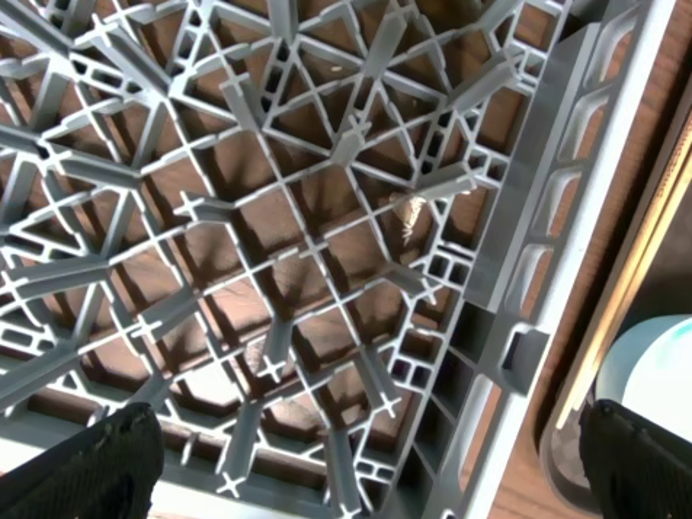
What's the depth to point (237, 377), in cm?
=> Estimated at 29.4 cm.
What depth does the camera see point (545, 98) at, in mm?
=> It's roughly 271 mm from the lens.
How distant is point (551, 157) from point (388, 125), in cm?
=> The distance is about 9.6 cm.
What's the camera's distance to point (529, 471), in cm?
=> 31.6 cm.
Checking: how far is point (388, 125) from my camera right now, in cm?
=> It's roughly 28.6 cm from the lens.
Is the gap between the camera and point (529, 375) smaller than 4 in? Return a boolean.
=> false
